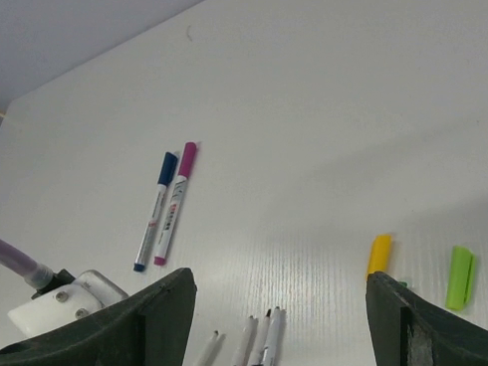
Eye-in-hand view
Input: To help a person at the camera spot the yellow cap seen at (381, 248), should I tell them it's left or right of the blue cap seen at (166, 173)?
Output: right
Input: If you trim the photo inward from its left edge, which gets cut off first, the yellow cap seen at (381, 248) or the blue cap seen at (166, 173)?
Output: the blue cap
Input: To keep clear of the magenta cap seen at (191, 148), which way should the gripper head, left or right, from the camera's view?
Output: right
Input: In a top-to-bottom list of what's in the photo, would the magenta cap seen at (191, 148) be placed ahead of the yellow cap seen at (381, 248)?
Output: yes
